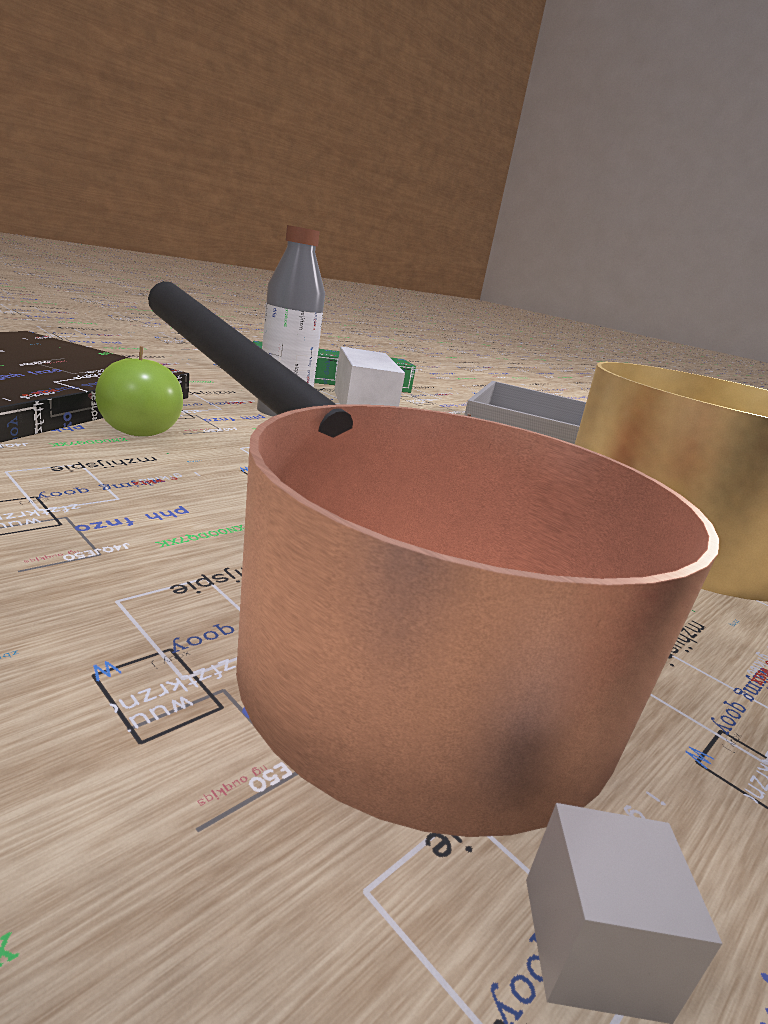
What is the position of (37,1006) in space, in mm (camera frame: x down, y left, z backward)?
(108, 76, -130)

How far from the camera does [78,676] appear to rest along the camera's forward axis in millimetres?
222

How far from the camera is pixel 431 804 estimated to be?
7.15 inches

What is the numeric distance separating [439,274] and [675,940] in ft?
14.081

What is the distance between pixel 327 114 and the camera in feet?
9.996

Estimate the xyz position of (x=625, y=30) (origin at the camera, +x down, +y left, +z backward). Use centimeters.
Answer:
(-280.2, -140.5, -346.7)

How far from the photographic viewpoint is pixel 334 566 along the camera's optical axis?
164 millimetres

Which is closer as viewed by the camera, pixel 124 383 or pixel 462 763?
pixel 462 763

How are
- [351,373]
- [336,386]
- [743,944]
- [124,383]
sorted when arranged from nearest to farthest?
[743,944] → [124,383] → [351,373] → [336,386]

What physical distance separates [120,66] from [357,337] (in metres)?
2.043

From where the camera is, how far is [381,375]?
627 mm

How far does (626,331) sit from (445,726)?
405.3 centimetres

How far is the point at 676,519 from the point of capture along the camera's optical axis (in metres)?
0.233

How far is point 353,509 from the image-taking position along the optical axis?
30.7 cm

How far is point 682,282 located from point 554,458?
150.18 inches

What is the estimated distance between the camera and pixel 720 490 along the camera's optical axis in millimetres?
366

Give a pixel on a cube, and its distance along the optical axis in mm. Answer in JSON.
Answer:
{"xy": [617, 915], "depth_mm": 138}

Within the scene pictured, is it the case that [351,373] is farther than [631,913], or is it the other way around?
[351,373]

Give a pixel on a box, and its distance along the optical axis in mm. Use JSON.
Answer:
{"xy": [368, 378], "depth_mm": 626}
